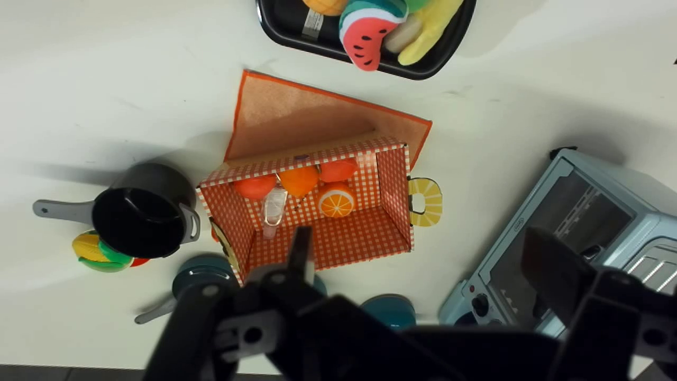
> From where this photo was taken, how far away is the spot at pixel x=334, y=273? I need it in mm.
708 millimetres
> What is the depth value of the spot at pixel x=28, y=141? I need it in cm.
50.9 centimetres
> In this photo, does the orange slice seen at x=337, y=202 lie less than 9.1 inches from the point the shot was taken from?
no
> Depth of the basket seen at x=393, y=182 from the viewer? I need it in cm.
54.2 centimetres
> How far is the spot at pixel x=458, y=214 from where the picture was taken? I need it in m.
0.674 metres
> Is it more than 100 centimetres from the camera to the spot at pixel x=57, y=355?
no
